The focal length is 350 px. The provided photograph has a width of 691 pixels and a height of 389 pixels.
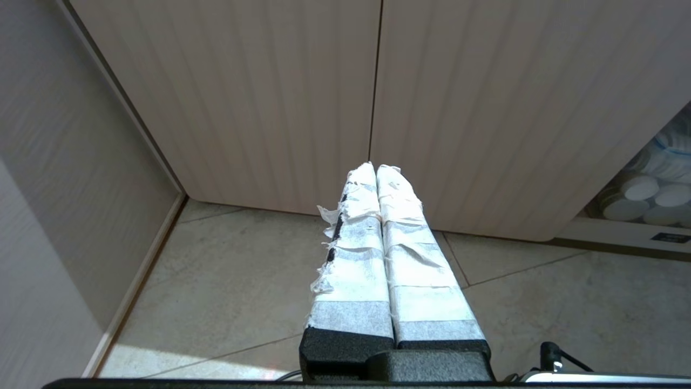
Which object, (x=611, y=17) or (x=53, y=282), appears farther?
(x=53, y=282)

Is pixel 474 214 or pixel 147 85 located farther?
pixel 474 214

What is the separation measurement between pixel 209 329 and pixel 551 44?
2.476ft

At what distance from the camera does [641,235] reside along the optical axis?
29.63 inches

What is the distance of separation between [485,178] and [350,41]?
1.156 ft

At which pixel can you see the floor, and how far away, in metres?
[243, 280], 0.784 metres

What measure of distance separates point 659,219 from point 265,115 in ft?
2.766

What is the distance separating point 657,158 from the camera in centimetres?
62.3

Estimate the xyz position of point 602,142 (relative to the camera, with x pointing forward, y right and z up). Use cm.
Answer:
(53.5, 39.2, 8.6)

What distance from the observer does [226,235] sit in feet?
2.805

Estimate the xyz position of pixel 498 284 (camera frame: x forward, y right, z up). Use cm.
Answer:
(78.1, 33.9, -18.9)

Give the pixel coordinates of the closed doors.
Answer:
[381, 98]

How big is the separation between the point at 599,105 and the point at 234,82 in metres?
0.526

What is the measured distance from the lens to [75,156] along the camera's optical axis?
0.569m

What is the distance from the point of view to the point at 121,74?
557 mm

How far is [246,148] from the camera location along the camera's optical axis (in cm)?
67.0

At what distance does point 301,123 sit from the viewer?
59.5cm

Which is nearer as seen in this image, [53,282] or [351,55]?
[351,55]

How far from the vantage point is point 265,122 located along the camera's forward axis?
60.7 centimetres
